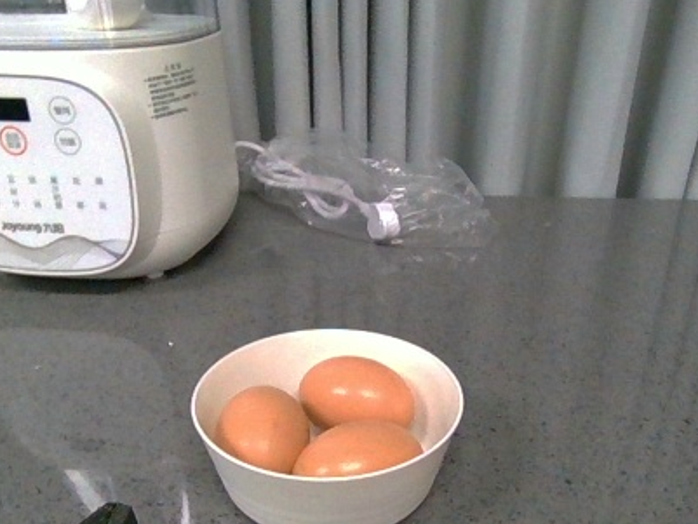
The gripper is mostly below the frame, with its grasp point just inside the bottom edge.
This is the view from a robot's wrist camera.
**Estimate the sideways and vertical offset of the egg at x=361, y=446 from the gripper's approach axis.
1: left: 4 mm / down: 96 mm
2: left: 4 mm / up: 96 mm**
1

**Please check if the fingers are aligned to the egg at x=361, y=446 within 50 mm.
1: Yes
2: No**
2

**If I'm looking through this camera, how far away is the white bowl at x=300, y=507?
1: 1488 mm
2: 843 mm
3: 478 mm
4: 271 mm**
4

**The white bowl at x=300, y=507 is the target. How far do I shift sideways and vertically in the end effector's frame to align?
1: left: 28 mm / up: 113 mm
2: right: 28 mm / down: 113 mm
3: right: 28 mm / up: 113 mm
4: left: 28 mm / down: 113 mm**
4

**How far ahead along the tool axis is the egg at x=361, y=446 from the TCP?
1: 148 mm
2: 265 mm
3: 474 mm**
1

